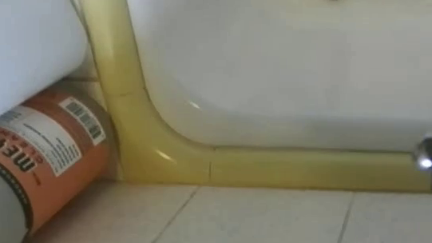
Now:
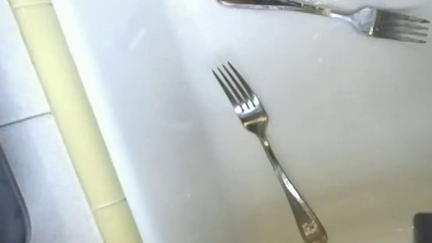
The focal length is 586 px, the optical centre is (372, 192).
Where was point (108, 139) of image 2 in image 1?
out of view
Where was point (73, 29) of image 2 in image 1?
out of view
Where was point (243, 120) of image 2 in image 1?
out of view
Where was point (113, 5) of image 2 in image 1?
out of view
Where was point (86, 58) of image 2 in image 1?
out of view
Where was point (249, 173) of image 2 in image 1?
out of view
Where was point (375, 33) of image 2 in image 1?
out of view
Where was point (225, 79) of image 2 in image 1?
out of view
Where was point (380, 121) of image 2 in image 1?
out of view
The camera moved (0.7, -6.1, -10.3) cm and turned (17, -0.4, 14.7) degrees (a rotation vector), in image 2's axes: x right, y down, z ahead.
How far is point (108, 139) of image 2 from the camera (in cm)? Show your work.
Match in image 1: out of view, so can't triangulate
Depth by eye ≈ 45.9 cm
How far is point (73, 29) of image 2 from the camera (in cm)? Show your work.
Match in image 1: out of view, so can't triangulate
Depth by eye ≈ 44.1 cm
